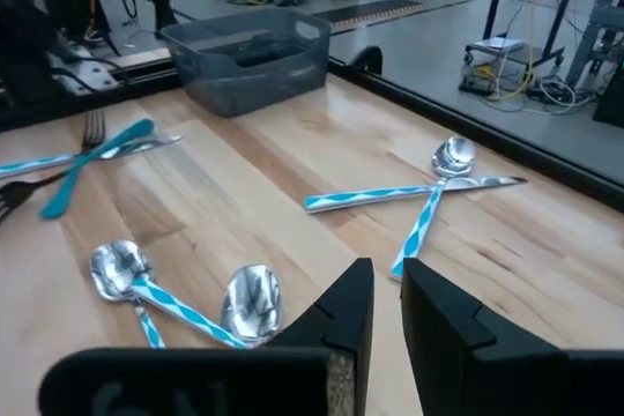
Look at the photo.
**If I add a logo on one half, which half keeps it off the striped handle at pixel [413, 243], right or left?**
Left.

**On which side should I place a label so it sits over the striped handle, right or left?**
Right.

